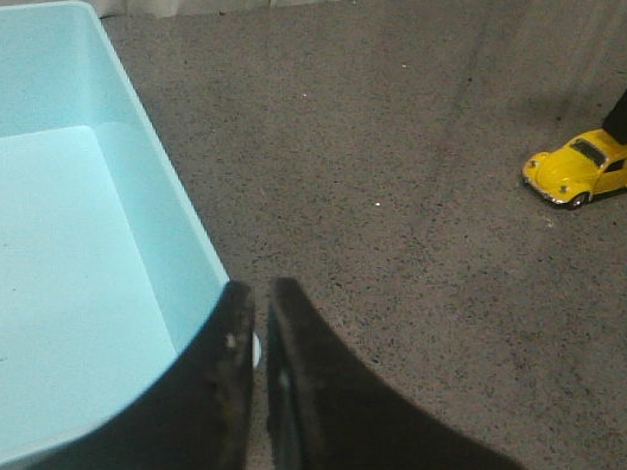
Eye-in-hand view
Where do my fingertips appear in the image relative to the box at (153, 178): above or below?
below
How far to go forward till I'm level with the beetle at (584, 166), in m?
0.319
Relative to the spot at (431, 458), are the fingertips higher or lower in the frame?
higher
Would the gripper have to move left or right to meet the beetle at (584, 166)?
right
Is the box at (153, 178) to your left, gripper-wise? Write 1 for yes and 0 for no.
1
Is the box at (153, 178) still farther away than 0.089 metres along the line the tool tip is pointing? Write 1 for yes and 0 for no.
1
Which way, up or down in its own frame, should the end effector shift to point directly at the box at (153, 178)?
down
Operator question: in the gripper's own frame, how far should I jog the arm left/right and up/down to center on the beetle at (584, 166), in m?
0.249 to the right, 0.071 down
